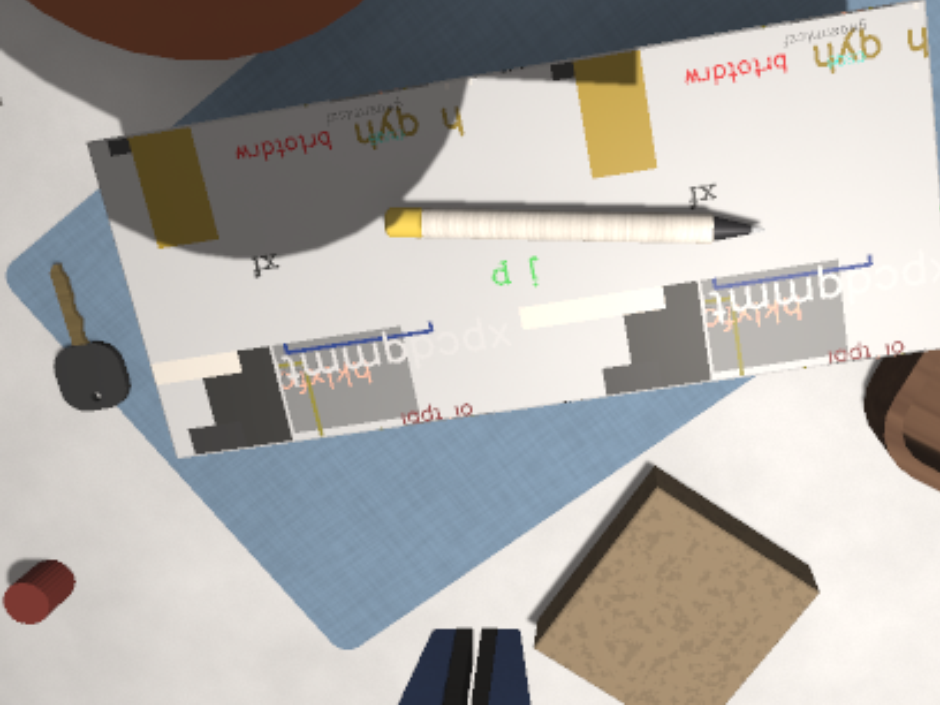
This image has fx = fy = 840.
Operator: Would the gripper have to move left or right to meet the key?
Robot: Left.
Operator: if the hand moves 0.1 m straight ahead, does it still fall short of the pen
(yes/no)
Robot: Yes.
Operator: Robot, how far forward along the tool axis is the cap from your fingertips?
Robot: 0.211 m.
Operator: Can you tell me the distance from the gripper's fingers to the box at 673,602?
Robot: 0.248 m.
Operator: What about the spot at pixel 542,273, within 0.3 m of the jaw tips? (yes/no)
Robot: Yes.
